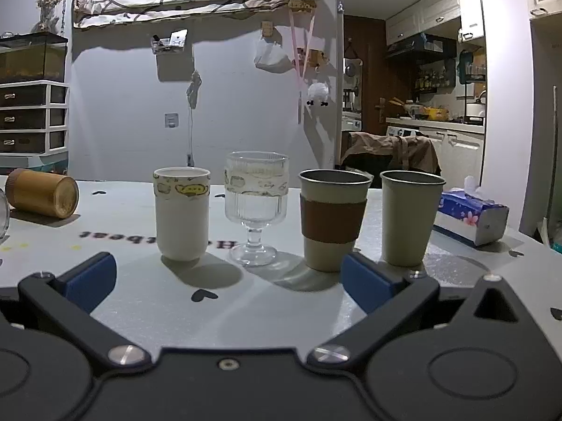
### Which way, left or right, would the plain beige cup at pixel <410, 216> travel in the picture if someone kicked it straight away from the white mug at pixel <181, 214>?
right

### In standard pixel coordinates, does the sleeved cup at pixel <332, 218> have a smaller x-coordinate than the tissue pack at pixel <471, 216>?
yes

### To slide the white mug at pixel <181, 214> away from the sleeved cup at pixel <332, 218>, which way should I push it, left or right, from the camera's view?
left

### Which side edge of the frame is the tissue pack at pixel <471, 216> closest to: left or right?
right

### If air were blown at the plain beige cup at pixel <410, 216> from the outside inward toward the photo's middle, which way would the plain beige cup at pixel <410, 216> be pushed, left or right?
left

